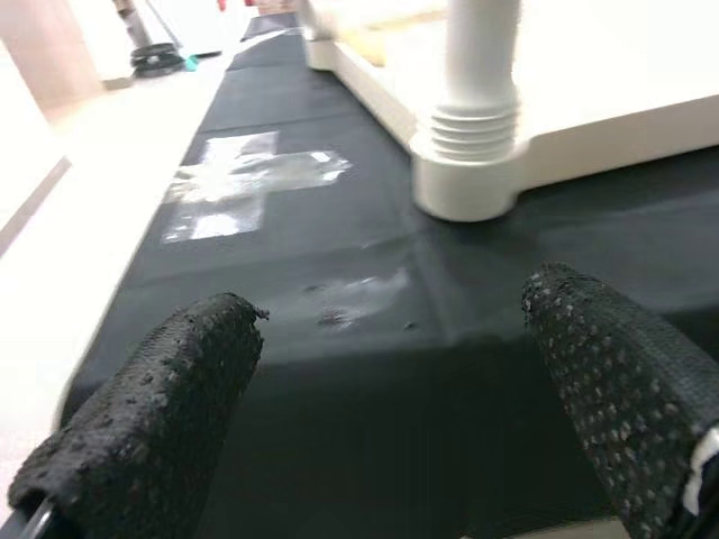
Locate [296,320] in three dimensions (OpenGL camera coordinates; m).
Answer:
(-0.029, -0.020, -0.189)

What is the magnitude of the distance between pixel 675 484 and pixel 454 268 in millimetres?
146

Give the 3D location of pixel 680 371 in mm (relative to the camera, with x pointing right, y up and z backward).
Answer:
(43, -13, -62)

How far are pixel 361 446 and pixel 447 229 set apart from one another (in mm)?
109

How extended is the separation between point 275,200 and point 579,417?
0.722 feet

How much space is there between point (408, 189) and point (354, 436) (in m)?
0.144

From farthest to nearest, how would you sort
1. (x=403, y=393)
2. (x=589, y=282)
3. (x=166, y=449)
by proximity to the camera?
1. (x=403, y=393)
2. (x=589, y=282)
3. (x=166, y=449)

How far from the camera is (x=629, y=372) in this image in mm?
68

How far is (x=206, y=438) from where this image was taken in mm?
73

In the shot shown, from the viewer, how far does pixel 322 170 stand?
11.56 inches

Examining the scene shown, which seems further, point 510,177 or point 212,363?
point 510,177

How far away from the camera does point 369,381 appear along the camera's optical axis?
16.9cm

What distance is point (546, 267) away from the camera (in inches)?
3.84

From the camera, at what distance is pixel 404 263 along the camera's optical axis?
209 mm

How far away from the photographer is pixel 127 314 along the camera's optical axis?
0.666ft

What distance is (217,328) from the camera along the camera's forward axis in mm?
82

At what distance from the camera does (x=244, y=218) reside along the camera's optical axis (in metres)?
0.257

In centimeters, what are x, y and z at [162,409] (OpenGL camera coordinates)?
(-2.7, -1.8, -6.2)

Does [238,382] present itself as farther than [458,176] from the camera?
No

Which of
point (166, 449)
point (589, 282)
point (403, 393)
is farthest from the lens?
point (403, 393)

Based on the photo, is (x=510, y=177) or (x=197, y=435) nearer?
(x=197, y=435)

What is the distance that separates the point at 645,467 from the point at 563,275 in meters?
0.037

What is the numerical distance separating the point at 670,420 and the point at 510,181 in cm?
17.2
